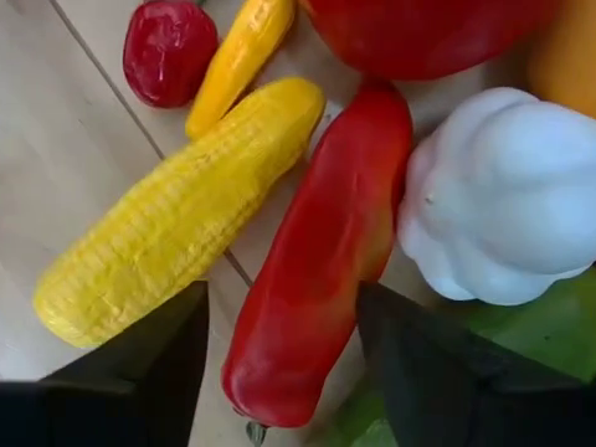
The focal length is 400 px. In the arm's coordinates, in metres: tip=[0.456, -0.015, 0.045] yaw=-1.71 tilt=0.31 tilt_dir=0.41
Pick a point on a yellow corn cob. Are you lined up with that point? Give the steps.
Yellow corn cob: pixel (160, 237)
Where the gripper would land: (289, 284)
Gap right in the picture ≈ -0.040 m
Gap up in the picture ≈ 0.015 m
Picture right, in the arm's axes = (cos(yaw), sin(yaw)) = (cos(-1.71), sin(-1.71)) = (-0.139, -0.990)
Picture up, in the arm's axes = (-sin(yaw), cos(yaw)) = (0.990, -0.139)
Move = gap right × picture right + gap up × picture up = -0.040 × (-0.139, -0.990) + 0.015 × (0.990, -0.139) = (0.020, 0.038) m
Target = tip + move = (0.456, -0.015) + (0.020, 0.038) = (0.476, 0.023) m
Length of the move = √(0.020² + 0.038²) = 0.043 m
Lined up (within 0.02 m)? 0.043 ≥ 0.02, so no
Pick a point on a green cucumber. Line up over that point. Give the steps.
Green cucumber: pixel (560, 329)
Where the gripper would land: (289, 284)
Gap right in the picture ≈ 0.077 m
Gap up in the picture ≈ -0.011 m
Picture right, in the arm's axes = (cos(yaw), sin(yaw)) = (cos(-1.71), sin(-1.71)) = (-0.139, -0.990)
Picture up, in the arm's axes = (-sin(yaw), cos(yaw)) = (0.990, -0.139)
Move = gap right × picture right + gap up × picture up = 0.077 × (-0.139, -0.990) + (-0.011) × (0.990, -0.139) = (-0.022, -0.075) m
Target = tip + move = (0.456, -0.015) + (-0.022, -0.075) = (0.434, -0.090) m
Length of the move = √((-0.022)² + (-0.075)²) = 0.078 m
Lined up before moving (within 0.02 m)? 0.078 ≥ 0.02, so no
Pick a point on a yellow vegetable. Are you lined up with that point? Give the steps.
Yellow vegetable: pixel (260, 25)
Where the gripper would land: (289, 284)
Gap right in the picture ≈ -0.011 m
Gap up in the picture ≈ 0.082 m
Picture right, in the arm's axes = (cos(yaw), sin(yaw)) = (cos(-1.71), sin(-1.71)) = (-0.139, -0.990)
Picture up, in the arm's axes = (-sin(yaw), cos(yaw)) = (0.990, -0.139)
Move = gap right × picture right + gap up × picture up = -0.011 × (-0.139, -0.990) + 0.082 × (0.990, -0.139) = (0.083, -0.001) m
Target = tip + move = (0.456, -0.015) + (0.083, -0.001) = (0.539, -0.016) m
Length of the move = √(0.083² + (-0.001)²) = 0.083 m
Lined up (within 0.02 m)? 0.083 ≥ 0.02, so no
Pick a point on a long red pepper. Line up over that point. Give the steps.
Long red pepper: pixel (334, 240)
Where the gripper would land: (289, 284)
Gap right in the picture ≈ 0.013 m
Gap up in the picture ≈ 0.013 m
Picture right, in the arm's axes = (cos(yaw), sin(yaw)) = (cos(-1.71), sin(-1.71)) = (-0.139, -0.990)
Picture up, in the arm's axes = (-sin(yaw), cos(yaw)) = (0.990, -0.139)
Move = gap right × picture right + gap up × picture up = 0.013 × (-0.139, -0.990) + 0.013 × (0.990, -0.139) = (0.011, -0.015) m
Target = tip + move = (0.456, -0.015) + (0.011, -0.015) = (0.467, -0.030) m
Length of the move = √(0.011² + (-0.015)²) = 0.019 m
Lined up before moving (within 0.02 m)? 0.019 < 0.02, so yes
